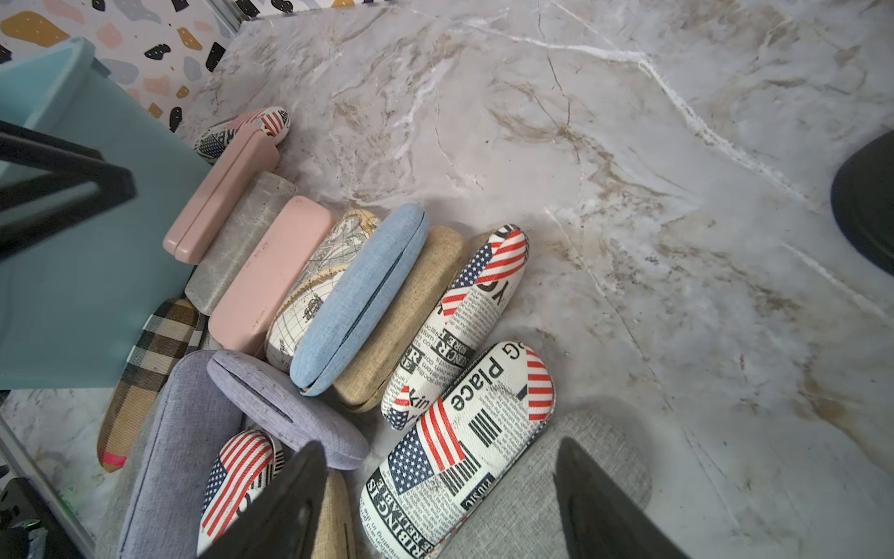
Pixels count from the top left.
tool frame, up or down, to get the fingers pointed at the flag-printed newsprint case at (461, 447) Go down.
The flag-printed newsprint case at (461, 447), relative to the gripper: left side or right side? My answer: right.
